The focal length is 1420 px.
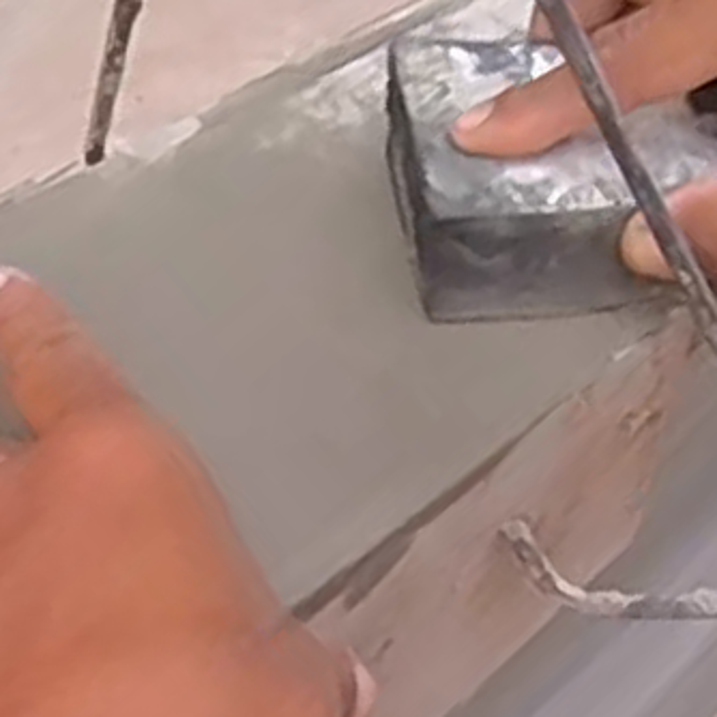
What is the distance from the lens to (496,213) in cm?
31.5

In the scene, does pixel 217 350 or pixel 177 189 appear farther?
pixel 177 189

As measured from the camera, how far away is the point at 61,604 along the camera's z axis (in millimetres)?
206

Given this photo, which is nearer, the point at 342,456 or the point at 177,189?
the point at 342,456

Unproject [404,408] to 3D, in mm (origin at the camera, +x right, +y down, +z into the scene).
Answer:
(10, 11, 313)

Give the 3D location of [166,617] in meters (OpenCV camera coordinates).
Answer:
(-0.027, 0.036, 0.205)

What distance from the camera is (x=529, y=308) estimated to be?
33.2 centimetres

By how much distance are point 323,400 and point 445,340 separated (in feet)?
0.110

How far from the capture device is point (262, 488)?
0.973ft

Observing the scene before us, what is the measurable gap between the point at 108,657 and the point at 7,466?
0.051 meters

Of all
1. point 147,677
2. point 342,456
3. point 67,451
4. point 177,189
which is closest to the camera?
point 147,677

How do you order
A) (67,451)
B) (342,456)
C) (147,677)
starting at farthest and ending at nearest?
(342,456), (67,451), (147,677)

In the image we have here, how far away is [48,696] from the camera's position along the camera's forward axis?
193 millimetres

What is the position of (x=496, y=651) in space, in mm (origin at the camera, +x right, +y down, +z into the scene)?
(35, 72, 352)

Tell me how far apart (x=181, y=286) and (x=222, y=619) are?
14.3 centimetres

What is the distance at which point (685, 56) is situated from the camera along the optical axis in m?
0.306

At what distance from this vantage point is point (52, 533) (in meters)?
0.220

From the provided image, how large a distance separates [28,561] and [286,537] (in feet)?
0.263

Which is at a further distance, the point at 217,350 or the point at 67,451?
the point at 217,350

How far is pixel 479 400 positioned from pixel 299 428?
0.040 m

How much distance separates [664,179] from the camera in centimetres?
32.2

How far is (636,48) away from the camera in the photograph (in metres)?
0.309

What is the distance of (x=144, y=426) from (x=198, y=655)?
5.5cm
